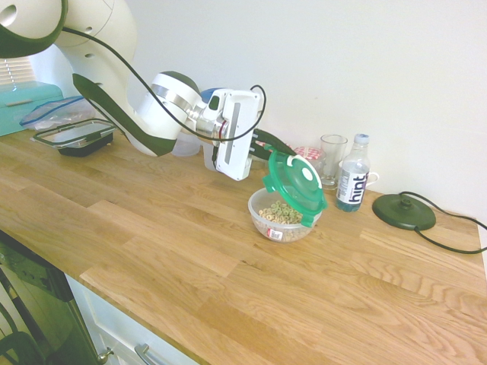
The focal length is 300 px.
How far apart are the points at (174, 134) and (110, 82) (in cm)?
18.9
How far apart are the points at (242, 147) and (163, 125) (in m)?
0.171
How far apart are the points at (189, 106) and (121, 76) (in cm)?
19.1
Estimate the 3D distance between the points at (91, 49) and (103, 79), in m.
0.048
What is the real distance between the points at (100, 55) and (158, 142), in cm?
21.0
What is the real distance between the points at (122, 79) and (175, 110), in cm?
15.4
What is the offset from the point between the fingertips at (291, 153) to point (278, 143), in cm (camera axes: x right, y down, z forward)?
-2.7, -2.2, 0.0
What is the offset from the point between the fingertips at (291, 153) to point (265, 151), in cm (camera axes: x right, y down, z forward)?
-5.2, -0.6, 1.5
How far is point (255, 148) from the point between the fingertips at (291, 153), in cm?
8.0
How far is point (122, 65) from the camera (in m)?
0.432
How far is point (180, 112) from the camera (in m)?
0.602
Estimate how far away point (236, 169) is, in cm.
67.3
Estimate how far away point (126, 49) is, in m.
0.422
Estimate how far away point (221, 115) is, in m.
0.634
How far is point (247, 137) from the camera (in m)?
0.632
